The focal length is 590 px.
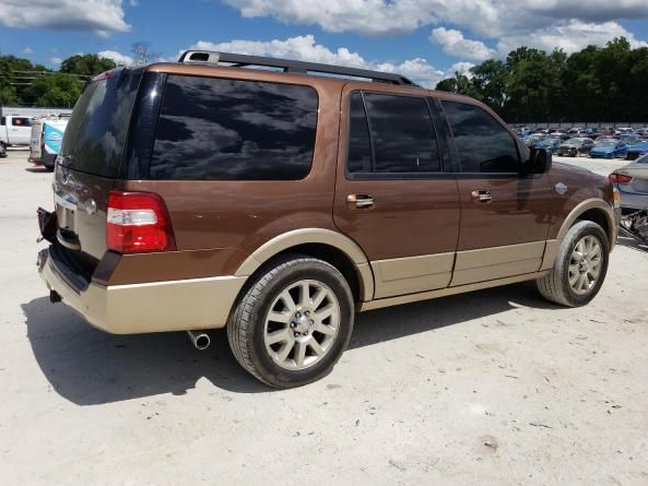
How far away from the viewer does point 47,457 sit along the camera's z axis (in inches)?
114

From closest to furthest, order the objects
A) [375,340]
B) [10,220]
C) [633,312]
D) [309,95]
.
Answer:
1. [309,95]
2. [375,340]
3. [633,312]
4. [10,220]

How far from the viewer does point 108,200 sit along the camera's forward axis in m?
3.10

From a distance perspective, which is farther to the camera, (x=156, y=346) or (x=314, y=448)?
(x=156, y=346)

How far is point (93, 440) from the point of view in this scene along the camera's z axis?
3.06 metres

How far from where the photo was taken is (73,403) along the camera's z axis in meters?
3.43

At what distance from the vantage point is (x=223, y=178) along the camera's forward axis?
325 centimetres

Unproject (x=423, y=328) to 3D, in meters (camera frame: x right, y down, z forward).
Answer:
(0.81, 0.69, 4.83)

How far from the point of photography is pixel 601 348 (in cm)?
450

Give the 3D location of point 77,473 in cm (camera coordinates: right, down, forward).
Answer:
(-117, 109, 279)

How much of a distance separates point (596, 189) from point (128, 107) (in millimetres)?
4210

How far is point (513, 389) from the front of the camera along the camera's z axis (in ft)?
12.4

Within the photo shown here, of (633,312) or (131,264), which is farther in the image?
(633,312)

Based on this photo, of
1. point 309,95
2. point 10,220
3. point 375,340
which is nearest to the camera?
point 309,95

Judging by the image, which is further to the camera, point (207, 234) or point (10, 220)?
point (10, 220)

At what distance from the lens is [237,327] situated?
11.2ft

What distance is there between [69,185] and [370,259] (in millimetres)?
1987

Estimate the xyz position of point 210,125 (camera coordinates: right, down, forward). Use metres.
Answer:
(-0.63, -0.65, 3.25)

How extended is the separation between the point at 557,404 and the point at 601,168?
28993 mm

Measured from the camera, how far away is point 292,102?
3.59 metres

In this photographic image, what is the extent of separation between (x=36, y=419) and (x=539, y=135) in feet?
207

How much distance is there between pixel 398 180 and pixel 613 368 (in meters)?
2.00

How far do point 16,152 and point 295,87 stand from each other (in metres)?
32.3
